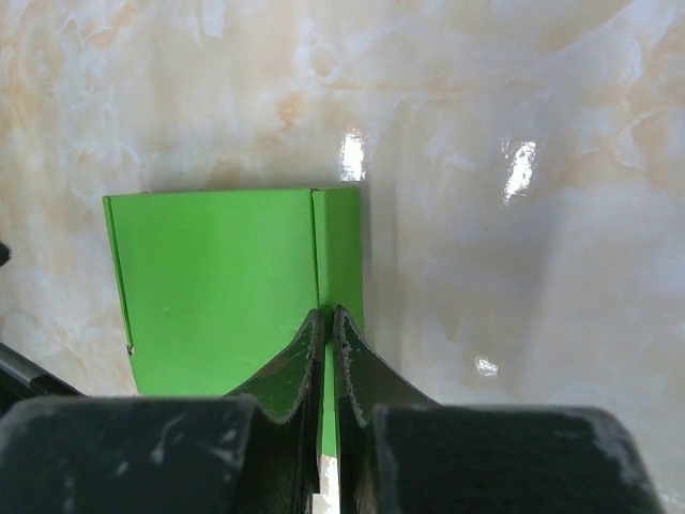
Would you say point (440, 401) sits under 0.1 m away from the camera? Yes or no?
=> no
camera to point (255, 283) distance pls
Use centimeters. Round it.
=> 16
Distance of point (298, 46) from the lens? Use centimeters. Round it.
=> 16
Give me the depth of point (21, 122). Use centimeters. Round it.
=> 28
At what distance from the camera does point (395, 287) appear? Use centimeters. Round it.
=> 16
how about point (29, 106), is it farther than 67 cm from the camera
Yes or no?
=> no
